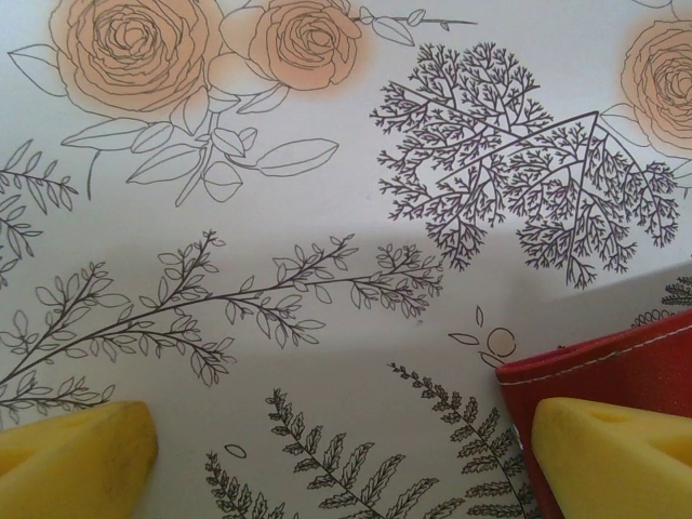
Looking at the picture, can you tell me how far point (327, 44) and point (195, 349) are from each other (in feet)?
0.269

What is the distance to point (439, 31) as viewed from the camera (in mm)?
111

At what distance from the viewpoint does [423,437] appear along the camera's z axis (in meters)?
0.100

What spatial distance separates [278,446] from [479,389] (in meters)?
0.050

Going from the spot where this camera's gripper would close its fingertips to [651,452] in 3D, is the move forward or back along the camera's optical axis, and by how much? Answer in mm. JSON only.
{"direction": "back", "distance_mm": 28}

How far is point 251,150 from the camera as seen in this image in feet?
0.336

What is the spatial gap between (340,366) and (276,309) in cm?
2.0

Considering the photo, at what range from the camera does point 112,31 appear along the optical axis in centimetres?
10.2

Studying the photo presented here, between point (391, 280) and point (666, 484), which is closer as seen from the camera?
point (666, 484)

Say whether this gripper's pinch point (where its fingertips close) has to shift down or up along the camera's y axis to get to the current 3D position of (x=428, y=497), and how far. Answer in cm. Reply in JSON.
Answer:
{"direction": "down", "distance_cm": 2.2}

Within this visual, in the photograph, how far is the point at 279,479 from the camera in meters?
0.096

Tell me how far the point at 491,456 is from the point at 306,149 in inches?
3.44

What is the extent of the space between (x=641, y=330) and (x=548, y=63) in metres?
0.073

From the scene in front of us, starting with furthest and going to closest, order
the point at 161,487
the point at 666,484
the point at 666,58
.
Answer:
1. the point at 666,58
2. the point at 161,487
3. the point at 666,484

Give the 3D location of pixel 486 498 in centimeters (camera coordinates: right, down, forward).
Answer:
(3.3, 5.7, 10.0)

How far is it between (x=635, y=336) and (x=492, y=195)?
0.152 feet

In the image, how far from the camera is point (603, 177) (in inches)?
4.39

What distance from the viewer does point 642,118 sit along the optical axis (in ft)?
0.376

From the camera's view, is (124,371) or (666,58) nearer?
(124,371)

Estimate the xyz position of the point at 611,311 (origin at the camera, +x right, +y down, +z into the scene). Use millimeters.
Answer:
(68, 13, 108)

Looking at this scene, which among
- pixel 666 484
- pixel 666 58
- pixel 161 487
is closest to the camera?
pixel 666 484

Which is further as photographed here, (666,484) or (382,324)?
(382,324)

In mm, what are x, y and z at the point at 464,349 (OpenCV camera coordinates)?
(28, 22, 103)

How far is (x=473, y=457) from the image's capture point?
0.330 feet

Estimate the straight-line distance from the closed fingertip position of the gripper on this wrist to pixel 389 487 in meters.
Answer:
0.021

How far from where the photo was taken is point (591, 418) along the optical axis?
0.266ft

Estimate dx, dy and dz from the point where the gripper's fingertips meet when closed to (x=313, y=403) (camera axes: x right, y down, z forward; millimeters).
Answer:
(-10, -1, 4)
